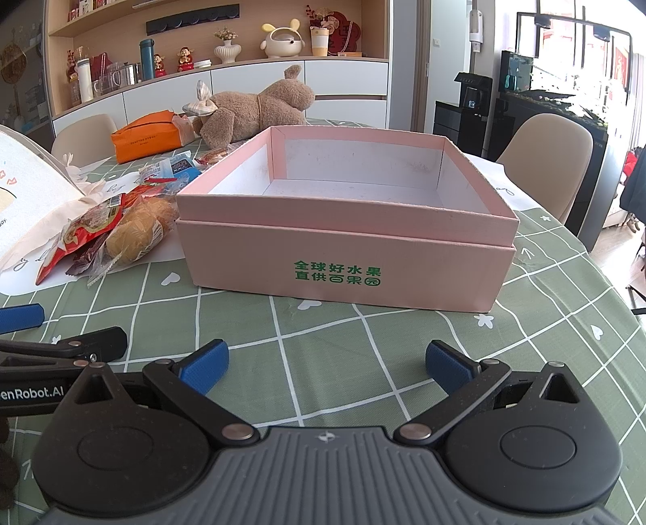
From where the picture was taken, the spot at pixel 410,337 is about 16.3 centimetres away.
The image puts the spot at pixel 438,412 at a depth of 6.2 centimetres.
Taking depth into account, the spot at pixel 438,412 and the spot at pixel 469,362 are 4.1 centimetres apart.
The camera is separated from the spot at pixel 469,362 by 9.4 centimetres.
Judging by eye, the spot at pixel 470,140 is 192.5 centimetres from the camera.
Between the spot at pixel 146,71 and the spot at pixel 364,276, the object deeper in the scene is the spot at pixel 146,71.
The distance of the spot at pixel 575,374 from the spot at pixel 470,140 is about 227.7 centimetres.
